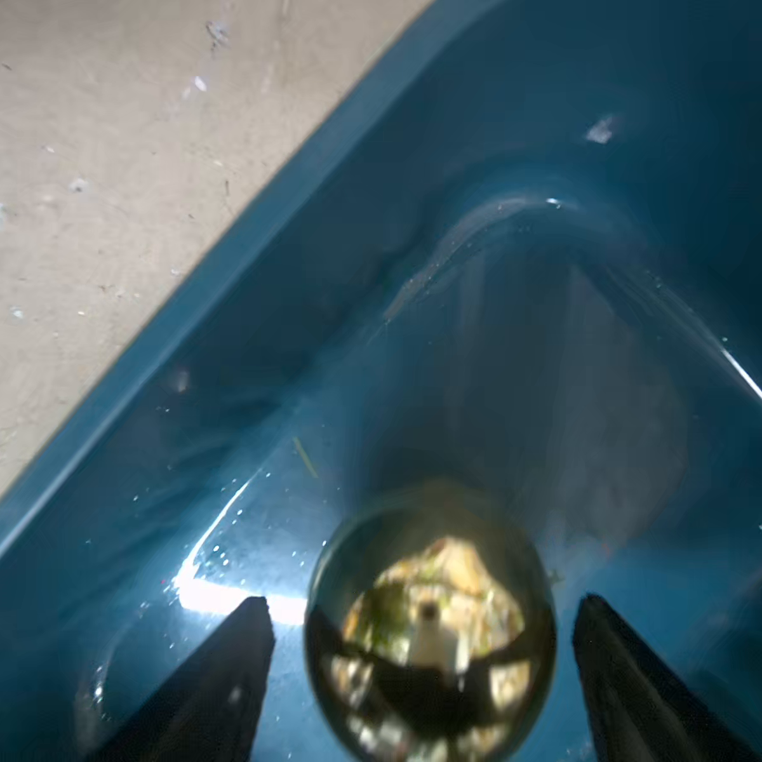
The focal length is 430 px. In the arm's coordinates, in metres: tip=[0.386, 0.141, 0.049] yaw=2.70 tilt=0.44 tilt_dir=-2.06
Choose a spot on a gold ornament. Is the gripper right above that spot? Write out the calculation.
Gold ornament: pixel (432, 625)
Where the gripper would land: (424, 623)
Gap right in the picture ~ 0.002 m
Gap up in the picture ~ 0.005 m
Picture right, in the arm's axes = (cos(yaw), sin(yaw)) = (cos(2.70), sin(2.70)) = (-0.904, 0.427)
Picture up, in the arm's axes = (-sin(yaw), cos(yaw)) = (-0.427, -0.904)
Move = gap right * picture right + gap up * picture up = 0.002 * (-0.904, 0.427) + 0.005 * (-0.427, -0.904) = (-0.004, -0.004) m
Goal = tip + move = (0.386, 0.141) + (-0.004, -0.004) = (0.382, 0.137) m
Distance to move = sqrt((-0.004)**2 + (-0.004)**2) = 0.006 m
Lined up (within 0.02 m)? 0.006 < 0.02, so yes
